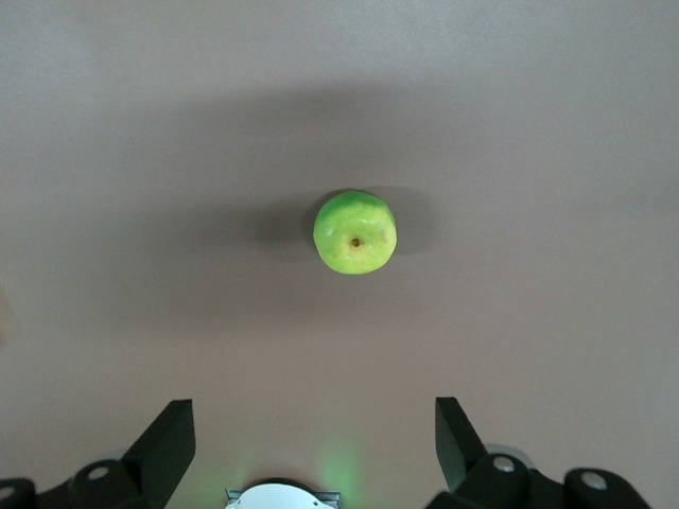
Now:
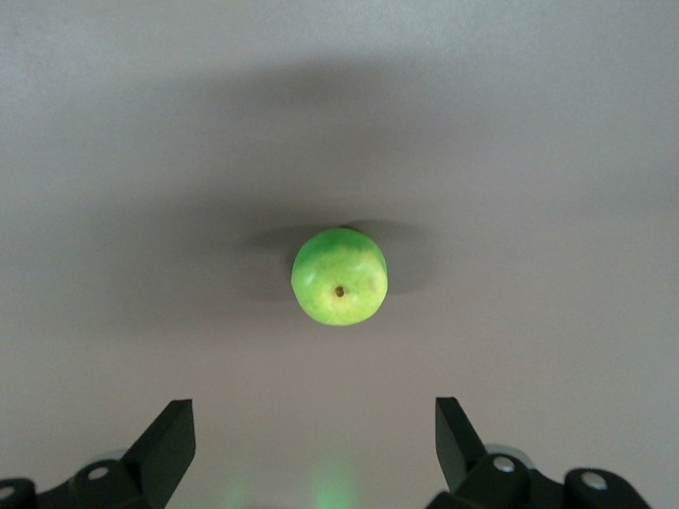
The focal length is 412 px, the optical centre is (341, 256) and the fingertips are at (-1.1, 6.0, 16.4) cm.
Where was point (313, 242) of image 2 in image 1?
[333, 201]
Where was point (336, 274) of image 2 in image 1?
[354, 225]
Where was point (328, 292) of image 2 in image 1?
[346, 242]
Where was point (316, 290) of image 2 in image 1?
[336, 239]
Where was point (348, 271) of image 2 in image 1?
[364, 224]
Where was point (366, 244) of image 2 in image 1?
[379, 202]
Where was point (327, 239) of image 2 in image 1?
[345, 197]
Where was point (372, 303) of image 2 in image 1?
[384, 253]
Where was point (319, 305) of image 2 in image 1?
[338, 254]
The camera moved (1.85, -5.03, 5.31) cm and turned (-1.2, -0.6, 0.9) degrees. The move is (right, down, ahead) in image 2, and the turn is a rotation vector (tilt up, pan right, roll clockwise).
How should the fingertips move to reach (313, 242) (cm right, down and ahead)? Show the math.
Same point in image 1: (333, 201)
Lens distortion: small
Without the rotation = (333, 201) rotated by (1.2, 0.6, -0.9) degrees = (336, 192)
Disparity in y = 192 - 242 = -50 px
Pixels from centre = 192 - 256 = -64 px
Depth = (focal length * move down - pixels from centre * move ahead) / disparity = (412 * (-5.03) - (-64) * 5.31) / (-50) = (-2072.36 - (-339.84)) / (-50) = -1732.52 / (-50) = 34.7 cm
Right of the camera = (x - centre x) * depth / focal length = (313 - 341) * 34.7 / 412 = -2.4 cm
Down from the camera = (y - centre y) * depth / focal length = (242 - 256) * 34.7 / 412 = -1.2 cm
Offset = (right, down, depth) - fingertips = (-2.4, -1.2, 34.7) - (-1.1, 6.0, 16.4) = (-1.3, -7.2, 18.3) cm
Would the fingertips close on that exact spot? no
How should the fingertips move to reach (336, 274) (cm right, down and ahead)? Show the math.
Same point in image 1: (354, 225)
Lens distortion: small
Without the rotation = (354, 225) rotated by (1.2, 0.6, -0.9) degrees = (358, 216)
Disparity in y = 216 - 274 = -58 px
Pixels from centre = 216 - 256 = -40 px
Depth = (focal length * move down - pixels from centre * move ahead) / disparity = (412 * (-5.03) - (-40) * 5.31) / (-58) = (-2072.36 - (-212.4)) / (-58) = -1859.96 / (-58) = 32.1 cm
Right of the camera = (x - centre x) * depth / focal length = (336 - 341) * 32.1 / 412 = -0.4 cm
Down from the camera = (y - centre y) * depth / focal length = (274 - 256) * 32.1 / 412 = 1.4 cm
Offset = (right, down, depth) - fingertips = (-0.4, 1.4, 32.1) - (-1.1, 6.0, 16.4) = (0.7, -4.6, 15.7) cm
Would the fingertips close on that exact spot? no
